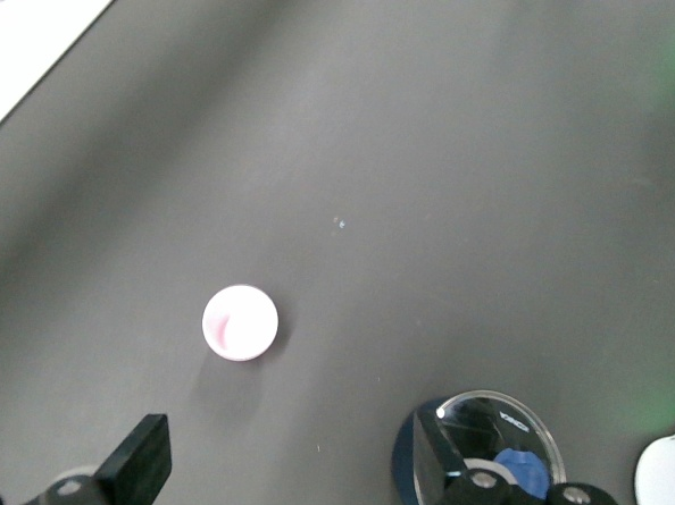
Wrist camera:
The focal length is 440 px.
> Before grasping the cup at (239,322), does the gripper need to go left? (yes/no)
Yes
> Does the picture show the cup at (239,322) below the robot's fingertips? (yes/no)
No
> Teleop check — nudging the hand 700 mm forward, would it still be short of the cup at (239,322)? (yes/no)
No
